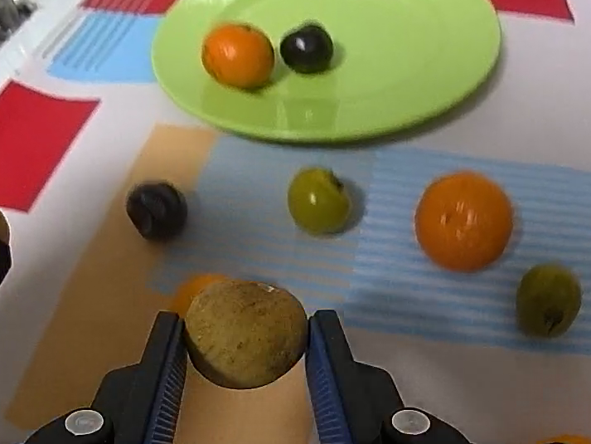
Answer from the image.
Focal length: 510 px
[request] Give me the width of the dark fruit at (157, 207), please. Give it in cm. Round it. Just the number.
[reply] 3
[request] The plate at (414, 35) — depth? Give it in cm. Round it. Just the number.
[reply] 29
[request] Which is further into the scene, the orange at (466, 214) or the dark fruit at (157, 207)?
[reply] dark fruit
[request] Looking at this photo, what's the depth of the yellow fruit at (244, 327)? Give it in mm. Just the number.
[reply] 108
